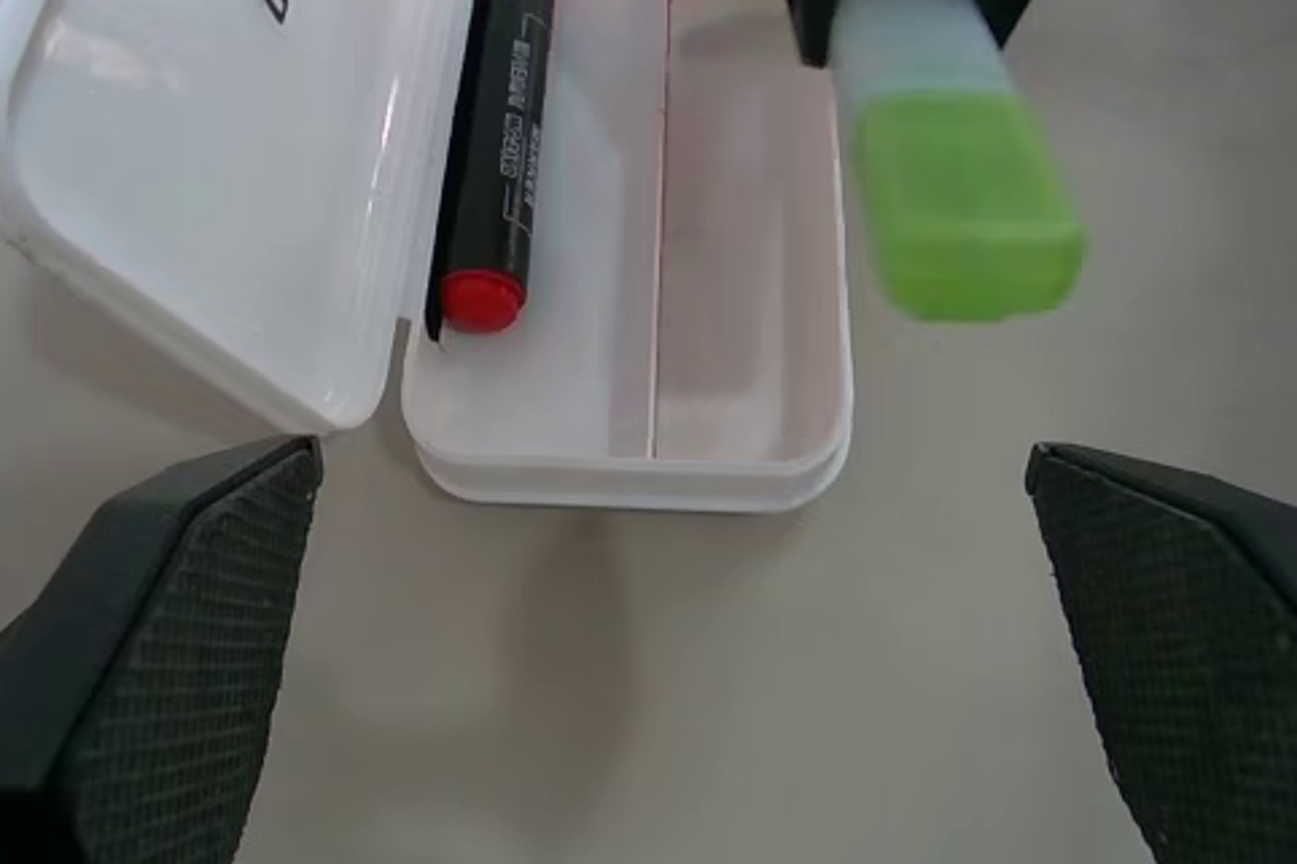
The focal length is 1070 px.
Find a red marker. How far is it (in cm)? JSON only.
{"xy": [499, 114], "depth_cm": 23.7}
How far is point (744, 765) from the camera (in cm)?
20.0
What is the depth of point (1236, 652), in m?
0.070
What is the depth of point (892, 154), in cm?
13.1
